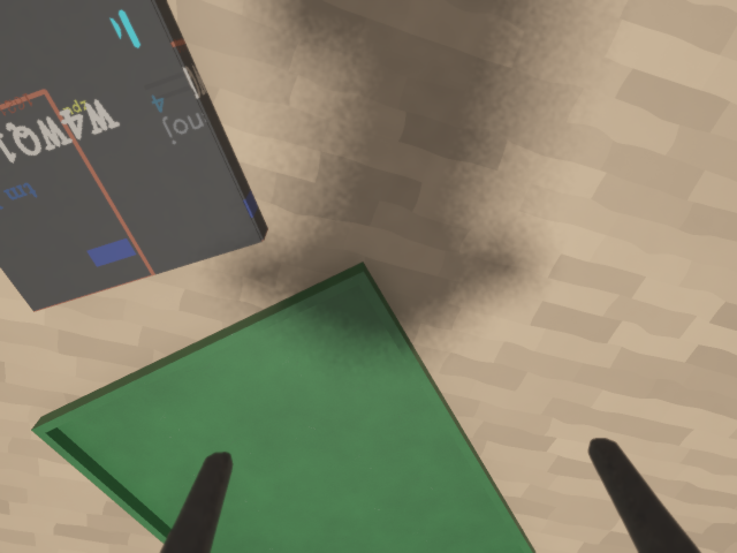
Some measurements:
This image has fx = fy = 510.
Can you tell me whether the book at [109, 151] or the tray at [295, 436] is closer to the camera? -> the book
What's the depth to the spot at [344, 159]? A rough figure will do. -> 23 centimeters
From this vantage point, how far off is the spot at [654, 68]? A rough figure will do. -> 22 centimeters
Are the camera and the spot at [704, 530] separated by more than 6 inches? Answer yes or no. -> yes
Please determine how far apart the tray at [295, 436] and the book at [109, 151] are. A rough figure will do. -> 19 centimeters
